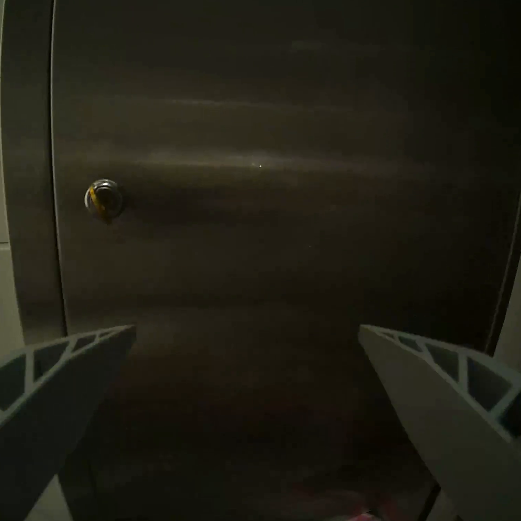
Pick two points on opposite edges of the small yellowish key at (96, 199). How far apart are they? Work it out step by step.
Real span ≈ 2.2 cm
Edges: (90, 187), (108, 223)
Span in pixels = √((108 − 90)² + (223 − 187)²) = 40 px
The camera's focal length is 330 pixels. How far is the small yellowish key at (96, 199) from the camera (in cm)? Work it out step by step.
Distance = focal length × real span / span in pixels = 330 × 2.2 / 40 = 18.2 cm
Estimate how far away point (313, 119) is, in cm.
20.6
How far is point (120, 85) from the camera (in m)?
0.167
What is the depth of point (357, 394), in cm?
28.7
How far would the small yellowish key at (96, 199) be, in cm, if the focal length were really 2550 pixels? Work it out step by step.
Distance = focal length × real span / span in pixels = 2550 × 2.2 / 40 = 140.2 cm
